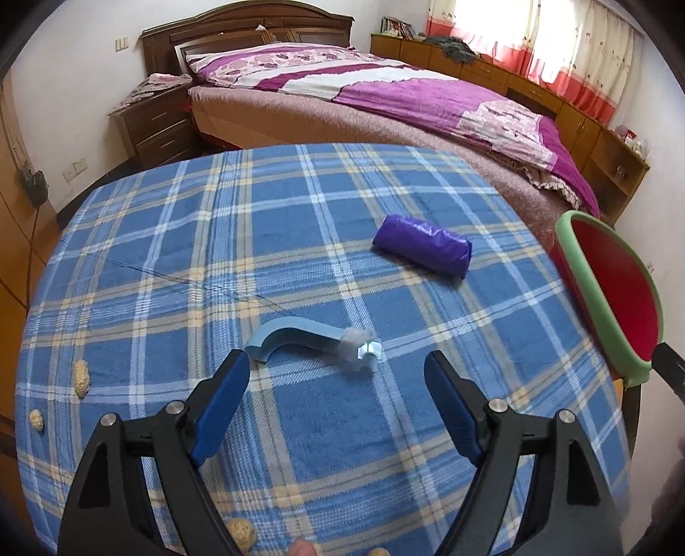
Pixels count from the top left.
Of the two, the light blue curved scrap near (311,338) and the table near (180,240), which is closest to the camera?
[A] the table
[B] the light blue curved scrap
B
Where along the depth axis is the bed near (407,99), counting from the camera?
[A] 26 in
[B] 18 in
A
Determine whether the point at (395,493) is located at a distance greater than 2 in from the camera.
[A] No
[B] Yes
B
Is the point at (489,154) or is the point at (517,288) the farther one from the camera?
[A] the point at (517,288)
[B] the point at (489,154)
B
